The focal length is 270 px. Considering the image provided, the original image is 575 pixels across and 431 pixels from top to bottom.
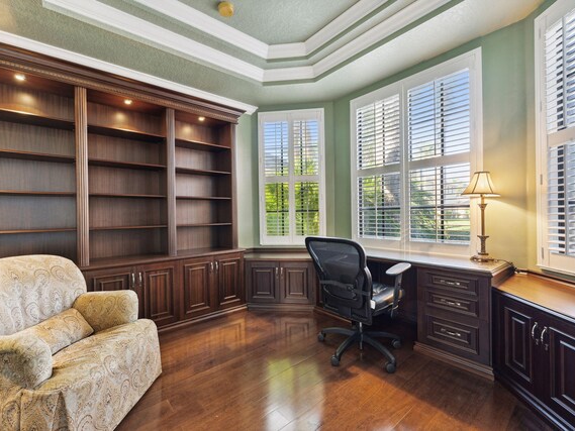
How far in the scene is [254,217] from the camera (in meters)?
3.92

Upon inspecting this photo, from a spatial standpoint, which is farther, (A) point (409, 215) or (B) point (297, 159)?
(B) point (297, 159)

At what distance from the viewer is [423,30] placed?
94.9 inches

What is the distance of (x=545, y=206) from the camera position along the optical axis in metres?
2.19

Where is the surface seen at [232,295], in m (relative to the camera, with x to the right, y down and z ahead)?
(-0.71, 1.02, 3.37)

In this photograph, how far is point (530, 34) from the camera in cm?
229

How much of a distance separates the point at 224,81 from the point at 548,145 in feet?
10.1

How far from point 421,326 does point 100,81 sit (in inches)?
148

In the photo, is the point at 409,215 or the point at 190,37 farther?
the point at 409,215

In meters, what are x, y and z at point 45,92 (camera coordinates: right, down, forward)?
(-2.37, -1.21, 2.49)

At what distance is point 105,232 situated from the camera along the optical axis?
284 cm

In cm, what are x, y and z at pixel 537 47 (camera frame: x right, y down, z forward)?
(198, -134, 223)

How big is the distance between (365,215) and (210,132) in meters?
2.40

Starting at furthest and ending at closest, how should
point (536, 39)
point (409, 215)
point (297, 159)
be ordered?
1. point (297, 159)
2. point (409, 215)
3. point (536, 39)

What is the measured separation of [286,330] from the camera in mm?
2854

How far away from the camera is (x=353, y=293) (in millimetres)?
2177

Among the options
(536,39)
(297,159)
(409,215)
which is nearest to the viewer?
(536,39)

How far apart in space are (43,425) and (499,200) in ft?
11.6

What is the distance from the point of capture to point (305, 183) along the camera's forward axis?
12.6 feet

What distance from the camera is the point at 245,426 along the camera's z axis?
1563mm

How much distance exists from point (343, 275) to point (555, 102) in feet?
6.75

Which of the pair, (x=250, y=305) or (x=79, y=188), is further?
(x=250, y=305)

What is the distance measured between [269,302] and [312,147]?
2.21 meters
